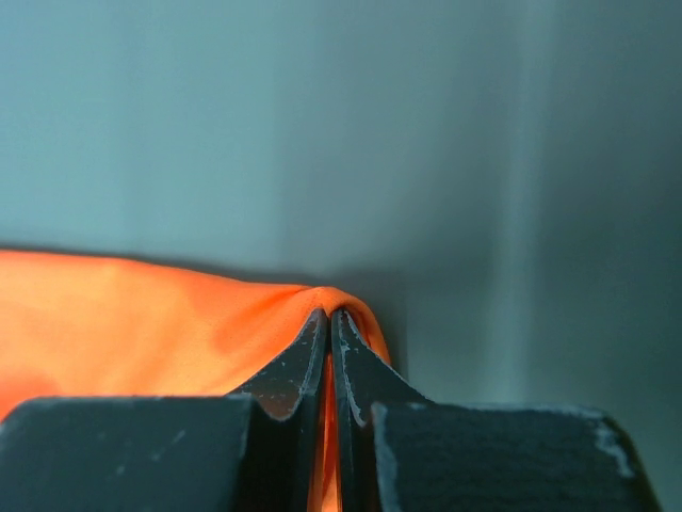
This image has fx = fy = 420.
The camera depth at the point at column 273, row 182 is 16.0 cm.
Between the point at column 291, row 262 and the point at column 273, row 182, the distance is 3.1 cm.
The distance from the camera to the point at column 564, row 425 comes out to 3.3 cm.
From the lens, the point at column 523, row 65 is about 12.2 cm away.
